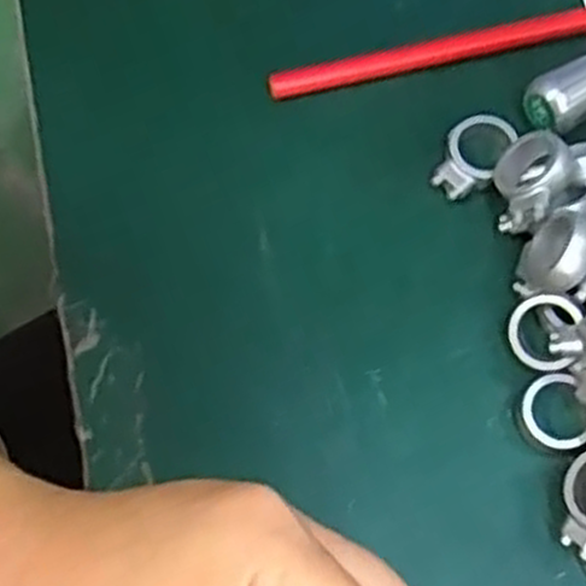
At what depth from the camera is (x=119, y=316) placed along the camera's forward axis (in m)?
0.327

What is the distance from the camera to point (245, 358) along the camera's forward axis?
1.054 ft

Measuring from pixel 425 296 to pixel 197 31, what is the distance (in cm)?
13.7

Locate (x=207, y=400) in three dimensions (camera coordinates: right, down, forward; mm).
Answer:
(-29, 36, 313)

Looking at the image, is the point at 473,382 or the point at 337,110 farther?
the point at 337,110

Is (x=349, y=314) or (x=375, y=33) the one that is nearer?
(x=349, y=314)

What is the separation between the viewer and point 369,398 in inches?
12.33

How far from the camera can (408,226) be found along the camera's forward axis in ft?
1.106

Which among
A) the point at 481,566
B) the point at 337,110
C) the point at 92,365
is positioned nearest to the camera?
the point at 481,566

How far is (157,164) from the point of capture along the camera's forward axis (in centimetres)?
34.8

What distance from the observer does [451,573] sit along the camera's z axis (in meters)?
0.288

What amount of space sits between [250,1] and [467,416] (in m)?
0.184

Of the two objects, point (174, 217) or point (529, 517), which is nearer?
point (529, 517)

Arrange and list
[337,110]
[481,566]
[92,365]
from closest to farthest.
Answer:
[481,566] < [92,365] < [337,110]

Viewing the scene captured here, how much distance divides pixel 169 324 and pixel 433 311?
0.302 ft

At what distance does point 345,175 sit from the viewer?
345 mm

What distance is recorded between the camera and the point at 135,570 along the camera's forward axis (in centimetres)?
19.6

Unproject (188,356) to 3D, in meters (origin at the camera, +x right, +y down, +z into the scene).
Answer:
(-0.036, 0.022, 0.320)

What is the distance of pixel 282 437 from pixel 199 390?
3.3 centimetres

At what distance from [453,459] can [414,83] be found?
0.143m

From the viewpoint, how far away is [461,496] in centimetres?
29.7

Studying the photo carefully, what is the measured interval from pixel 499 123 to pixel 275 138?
0.082m

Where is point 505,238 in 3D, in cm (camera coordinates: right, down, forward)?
(7.5, -1.9, 32.9)
